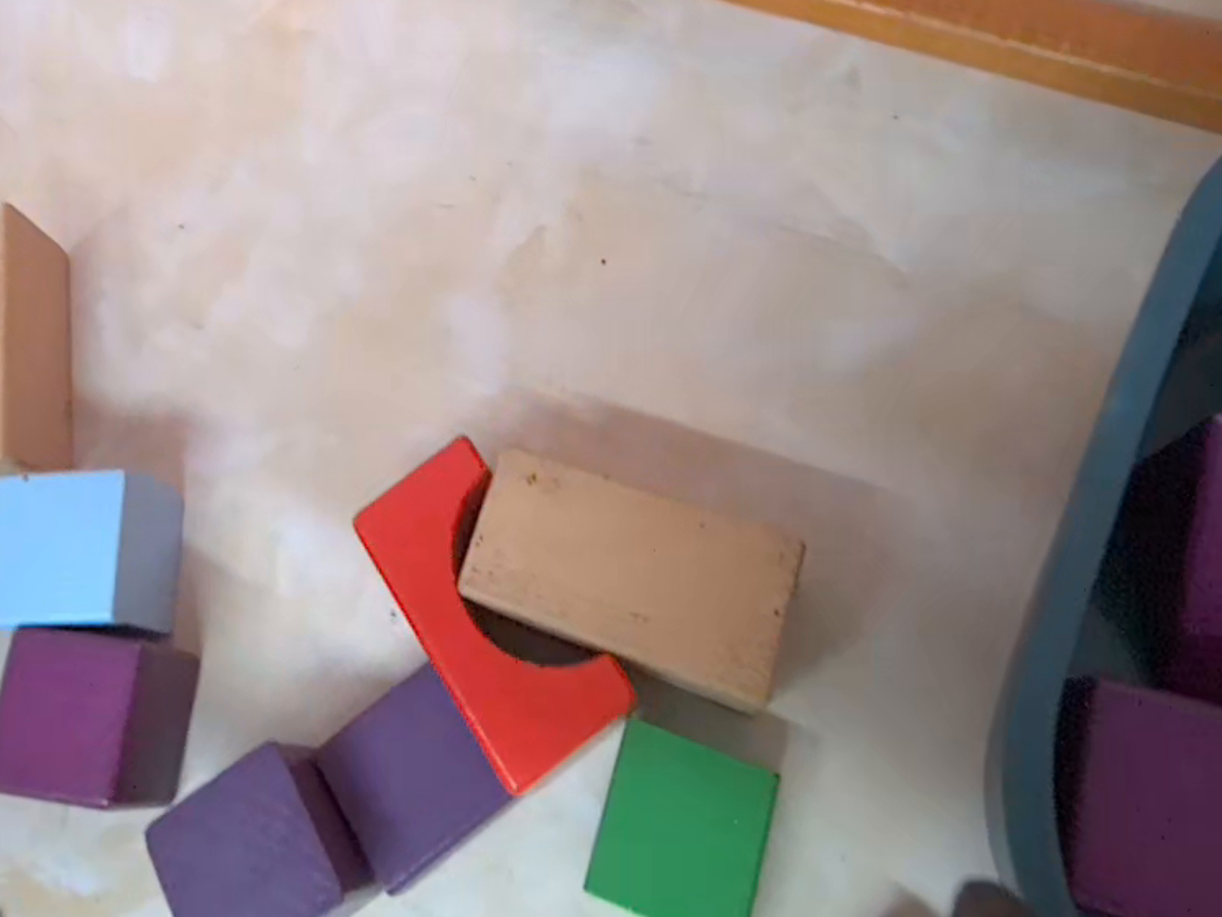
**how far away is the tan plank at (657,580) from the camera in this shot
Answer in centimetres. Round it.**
21

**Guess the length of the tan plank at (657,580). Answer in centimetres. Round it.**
6

